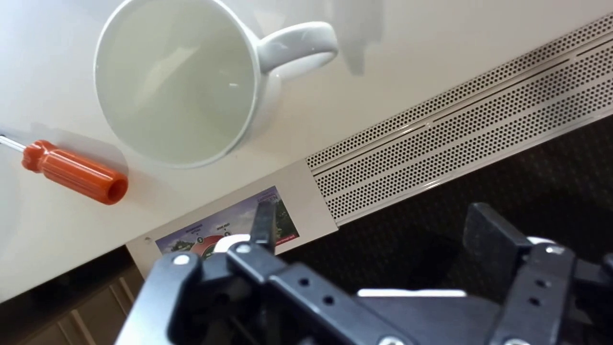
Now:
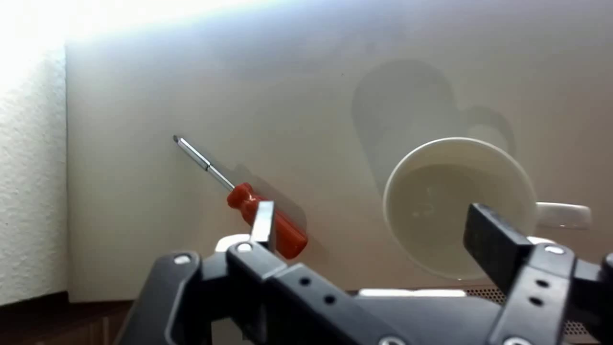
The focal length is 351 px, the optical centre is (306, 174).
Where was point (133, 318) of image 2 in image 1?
on the gripper
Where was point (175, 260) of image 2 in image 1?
on the gripper
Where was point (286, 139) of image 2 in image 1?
[65, 74]
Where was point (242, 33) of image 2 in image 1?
out of view
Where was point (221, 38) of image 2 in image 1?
out of view
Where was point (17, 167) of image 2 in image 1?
out of view
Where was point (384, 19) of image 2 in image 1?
out of view
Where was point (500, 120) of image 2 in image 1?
out of view
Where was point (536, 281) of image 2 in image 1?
on the gripper
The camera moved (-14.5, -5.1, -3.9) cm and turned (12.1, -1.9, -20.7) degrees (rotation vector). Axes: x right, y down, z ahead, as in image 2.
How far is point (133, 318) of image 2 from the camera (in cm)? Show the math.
In image 1: it moves with the camera, so can't triangulate
Estimated depth ~ 8.4 cm
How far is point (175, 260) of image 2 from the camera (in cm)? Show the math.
In image 1: it moves with the camera, so can't triangulate
Estimated depth ~ 10.5 cm
